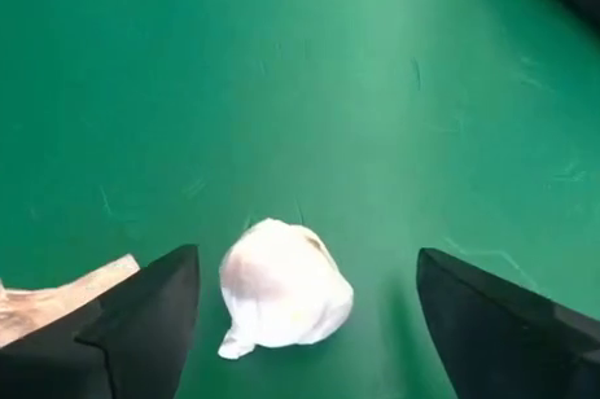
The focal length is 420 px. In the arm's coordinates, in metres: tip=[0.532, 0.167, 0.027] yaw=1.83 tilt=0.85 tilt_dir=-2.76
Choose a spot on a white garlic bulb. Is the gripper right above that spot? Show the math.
White garlic bulb: at (283, 299)
Where the gripper would land: (314, 262)
Error right in the image ≈ -0.008 m
Error up in the image ≈ -0.010 m
Image right, in the arm's axes = (cos(yaw), sin(yaw)) = (cos(1.83), sin(1.83)) = (-0.256, 0.967)
Image up, in the arm's axes = (-sin(yaw), cos(yaw)) = (-0.967, -0.256)
Move = error right × image right + error up × image up = -0.008 × (-0.256, 0.967) + (-0.010) × (-0.967, -0.256) = (0.012, -0.005) m
Target = tip + move = (0.532, 0.167) + (0.012, -0.005) = (0.544, 0.162) m
Distance to move = √(0.012² + (-0.005)²) = 0.013 m
Lined up (within 0.02 m)? 0.013 < 0.02, so yes
